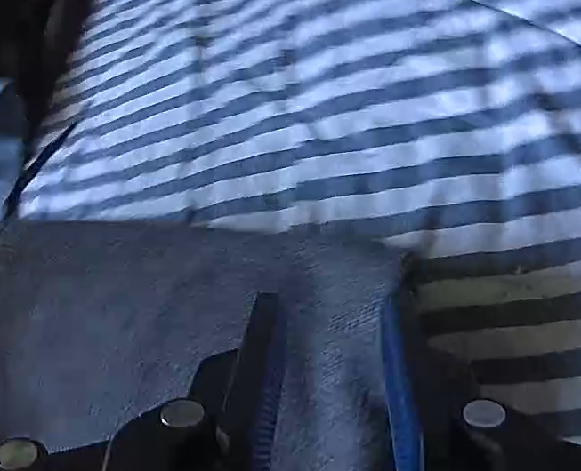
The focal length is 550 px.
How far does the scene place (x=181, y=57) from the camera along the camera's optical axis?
1.159 feet

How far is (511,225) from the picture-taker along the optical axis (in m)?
0.204

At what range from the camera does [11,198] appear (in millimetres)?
424

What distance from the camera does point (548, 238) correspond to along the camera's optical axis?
194 millimetres

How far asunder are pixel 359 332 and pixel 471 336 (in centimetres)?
4.7

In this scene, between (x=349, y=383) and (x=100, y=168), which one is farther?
(x=100, y=168)

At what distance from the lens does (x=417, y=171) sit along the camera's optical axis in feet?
0.776

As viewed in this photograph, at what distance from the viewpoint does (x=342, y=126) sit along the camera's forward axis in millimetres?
264

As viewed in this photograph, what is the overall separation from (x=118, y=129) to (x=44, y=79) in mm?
158

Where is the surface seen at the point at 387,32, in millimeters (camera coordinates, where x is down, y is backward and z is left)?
(-104, -264, -49)

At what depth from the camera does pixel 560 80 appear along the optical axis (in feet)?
0.673

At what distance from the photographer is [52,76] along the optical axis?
461 mm

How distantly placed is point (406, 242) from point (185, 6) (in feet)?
0.860

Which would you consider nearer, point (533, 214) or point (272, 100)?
point (533, 214)

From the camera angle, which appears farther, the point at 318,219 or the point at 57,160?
the point at 57,160

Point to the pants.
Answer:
(116,316)

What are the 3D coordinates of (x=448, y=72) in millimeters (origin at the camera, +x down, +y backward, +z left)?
(-75, -239, -74)

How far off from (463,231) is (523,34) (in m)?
0.096
